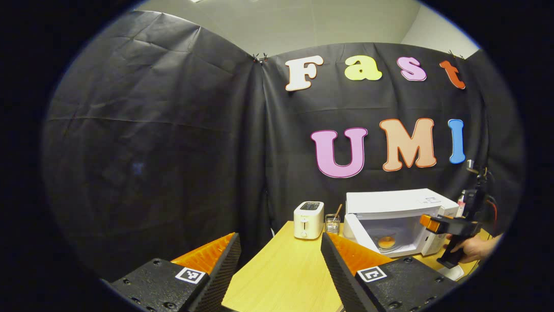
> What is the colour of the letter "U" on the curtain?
Pink.
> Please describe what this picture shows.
A fisheye view from a gripper shows a wooden table holding a toaster and an open white microwave, in front of black curtains decorated with colourful letters, while a hand holds another device at the right.
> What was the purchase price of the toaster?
The photo cannot show that.
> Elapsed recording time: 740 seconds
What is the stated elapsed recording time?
The stated elapsed recording time is 740 seconds.
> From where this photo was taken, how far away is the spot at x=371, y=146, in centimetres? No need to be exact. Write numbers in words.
seventy-five centimetres
